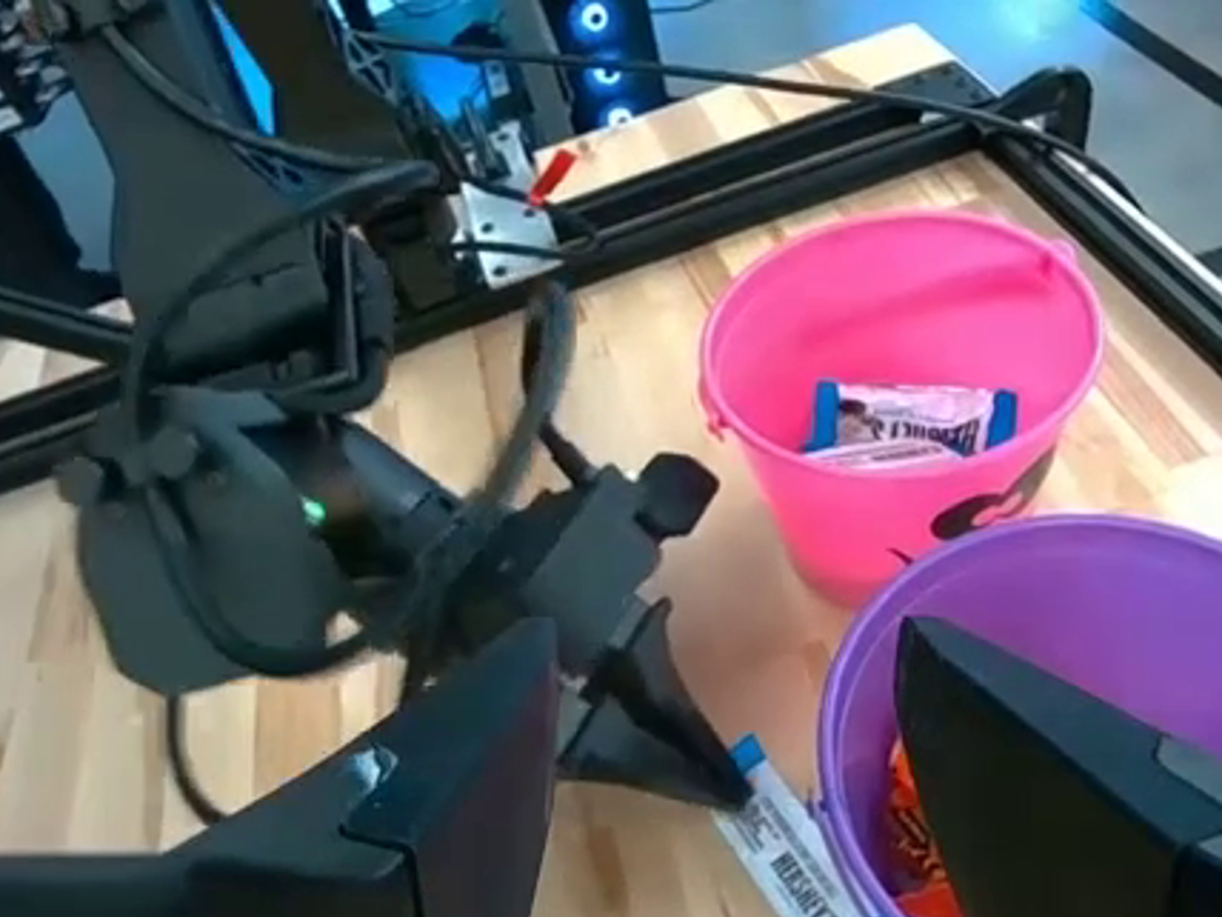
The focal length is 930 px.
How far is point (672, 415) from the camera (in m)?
0.507
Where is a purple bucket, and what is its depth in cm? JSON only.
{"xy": [1134, 604], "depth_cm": 28.9}
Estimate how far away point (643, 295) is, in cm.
58.1
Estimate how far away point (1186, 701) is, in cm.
29.8
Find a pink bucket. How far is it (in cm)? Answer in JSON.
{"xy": [926, 298], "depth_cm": 40.9}
